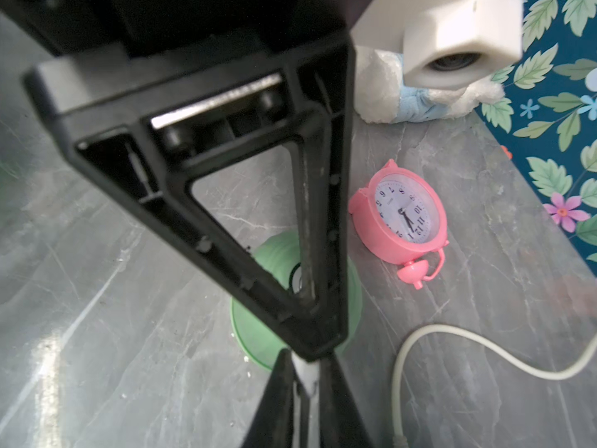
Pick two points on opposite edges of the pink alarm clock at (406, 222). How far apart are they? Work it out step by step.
Real size ≈ 10.7 cm
Edge pixels: (375, 254), (436, 193)
Size in pixels = √((436 − 375)² + (254 − 193)²) = 86 px
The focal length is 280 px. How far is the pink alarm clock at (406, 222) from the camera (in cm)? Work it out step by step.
Depth = focal length × real size / size in pixels = 280 × 10.7 / 86 = 34.8 cm
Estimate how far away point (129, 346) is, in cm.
22.2
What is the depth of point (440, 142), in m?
0.470
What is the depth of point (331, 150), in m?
0.075
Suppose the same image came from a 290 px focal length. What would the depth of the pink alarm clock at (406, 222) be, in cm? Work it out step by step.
Depth = focal length × real size / size in pixels = 290 × 10.7 / 86 = 36.1 cm
